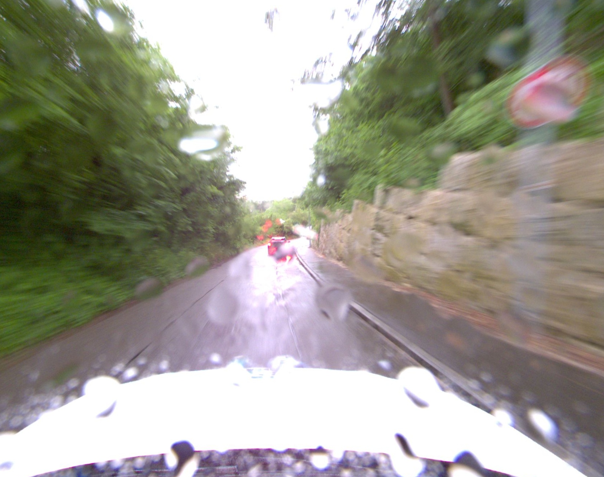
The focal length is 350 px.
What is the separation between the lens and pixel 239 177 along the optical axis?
25764 mm

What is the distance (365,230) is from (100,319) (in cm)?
912

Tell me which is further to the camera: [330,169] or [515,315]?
[330,169]

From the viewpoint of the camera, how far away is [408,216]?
30.6 feet

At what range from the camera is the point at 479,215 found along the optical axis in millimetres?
6331

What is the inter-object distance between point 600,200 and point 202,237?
56.4 feet

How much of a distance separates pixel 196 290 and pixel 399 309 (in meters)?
5.64

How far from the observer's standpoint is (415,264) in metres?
8.65

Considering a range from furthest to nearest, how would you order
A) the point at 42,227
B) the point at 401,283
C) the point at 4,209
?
the point at 401,283
the point at 42,227
the point at 4,209

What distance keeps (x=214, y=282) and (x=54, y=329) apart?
22.3ft

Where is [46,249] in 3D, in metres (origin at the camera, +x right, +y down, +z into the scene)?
(-5.03, 0.22, 6.32)

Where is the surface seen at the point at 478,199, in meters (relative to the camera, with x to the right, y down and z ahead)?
(2.92, -0.66, 6.38)

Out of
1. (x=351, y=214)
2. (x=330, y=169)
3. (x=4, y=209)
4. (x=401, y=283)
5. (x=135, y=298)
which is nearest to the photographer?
(x=4, y=209)

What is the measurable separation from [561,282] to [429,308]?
2.18 metres

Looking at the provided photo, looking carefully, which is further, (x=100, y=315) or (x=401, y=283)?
(x=401, y=283)

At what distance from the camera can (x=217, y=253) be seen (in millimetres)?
20418

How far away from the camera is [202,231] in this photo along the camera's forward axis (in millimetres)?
17270

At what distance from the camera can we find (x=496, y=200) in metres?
5.95

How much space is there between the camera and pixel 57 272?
609cm

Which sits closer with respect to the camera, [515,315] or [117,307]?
[515,315]

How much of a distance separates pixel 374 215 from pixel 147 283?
23.3 feet

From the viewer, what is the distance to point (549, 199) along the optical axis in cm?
475

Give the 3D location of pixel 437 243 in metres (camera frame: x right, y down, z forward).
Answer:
(2.73, 0.09, 7.70)
